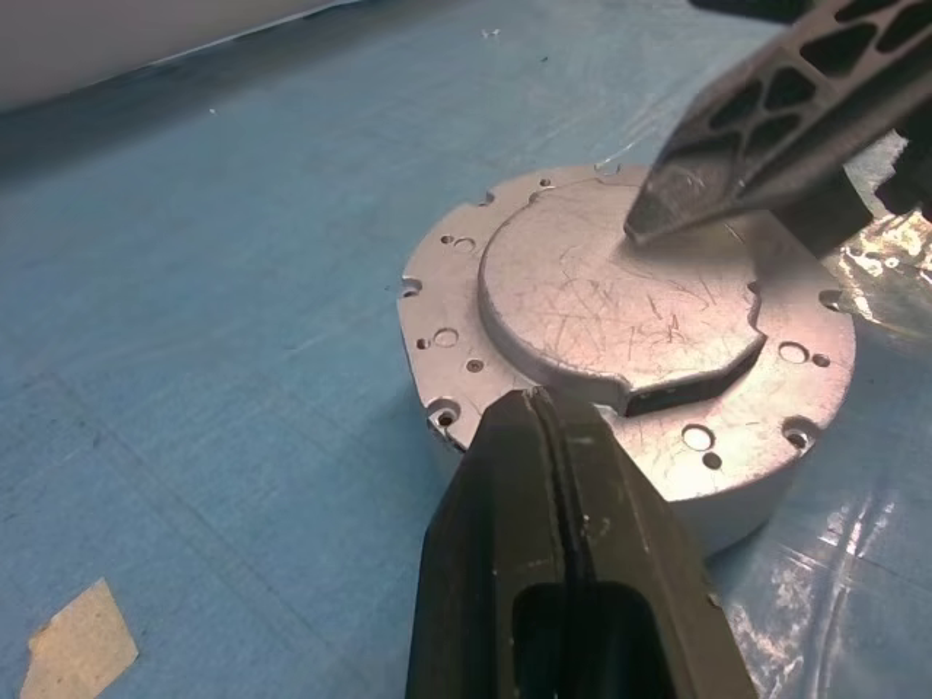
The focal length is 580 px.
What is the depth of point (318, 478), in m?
0.146
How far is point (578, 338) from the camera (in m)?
0.107
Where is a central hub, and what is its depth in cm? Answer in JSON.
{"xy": [603, 319], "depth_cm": 11.0}
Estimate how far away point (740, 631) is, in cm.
11.1
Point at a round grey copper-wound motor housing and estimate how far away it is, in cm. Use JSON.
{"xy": [707, 342], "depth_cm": 10.5}
